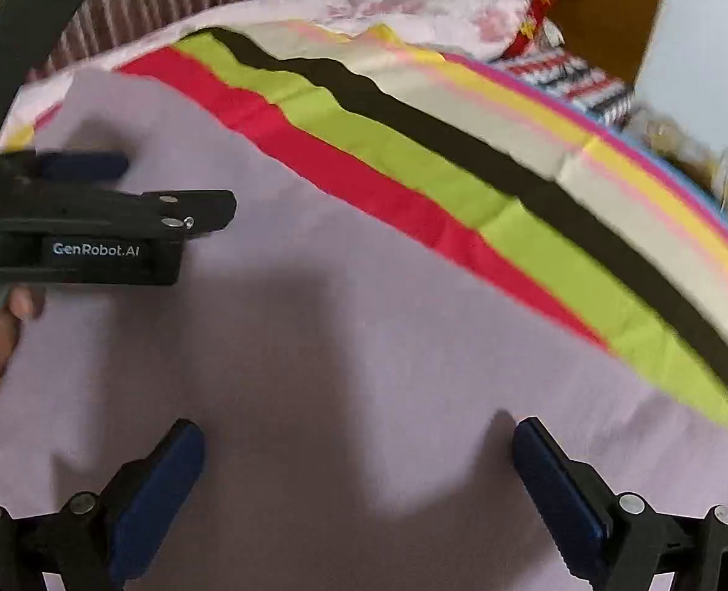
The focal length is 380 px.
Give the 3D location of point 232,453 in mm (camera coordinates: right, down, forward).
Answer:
(-44, 51, 112)

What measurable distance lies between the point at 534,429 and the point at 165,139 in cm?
24.3

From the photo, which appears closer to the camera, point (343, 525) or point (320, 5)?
point (343, 525)

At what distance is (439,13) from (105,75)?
95.2 centimetres

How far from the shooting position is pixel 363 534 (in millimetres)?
98

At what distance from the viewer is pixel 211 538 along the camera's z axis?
96mm

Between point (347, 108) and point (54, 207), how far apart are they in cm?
22.5

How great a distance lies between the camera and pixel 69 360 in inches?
5.13

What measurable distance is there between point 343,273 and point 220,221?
0.063 metres

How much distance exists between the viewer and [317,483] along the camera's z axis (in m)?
0.107

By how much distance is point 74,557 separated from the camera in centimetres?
4.2

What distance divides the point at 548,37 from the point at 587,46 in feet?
0.601

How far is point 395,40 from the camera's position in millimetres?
565

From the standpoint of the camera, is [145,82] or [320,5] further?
[320,5]

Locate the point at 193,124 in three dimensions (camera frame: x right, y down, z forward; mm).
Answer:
(-105, -108, 202)

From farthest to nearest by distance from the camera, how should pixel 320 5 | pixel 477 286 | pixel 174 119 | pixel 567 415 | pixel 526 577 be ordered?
pixel 320 5 → pixel 174 119 → pixel 477 286 → pixel 567 415 → pixel 526 577

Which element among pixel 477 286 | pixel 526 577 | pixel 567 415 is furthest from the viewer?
pixel 477 286

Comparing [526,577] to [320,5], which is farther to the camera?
[320,5]

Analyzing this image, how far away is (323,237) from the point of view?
159 mm

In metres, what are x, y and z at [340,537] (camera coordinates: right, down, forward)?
(-0.007, 0.073, 0.097)

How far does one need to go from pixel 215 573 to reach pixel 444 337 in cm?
11.4

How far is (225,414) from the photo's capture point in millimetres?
119

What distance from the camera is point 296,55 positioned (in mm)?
335
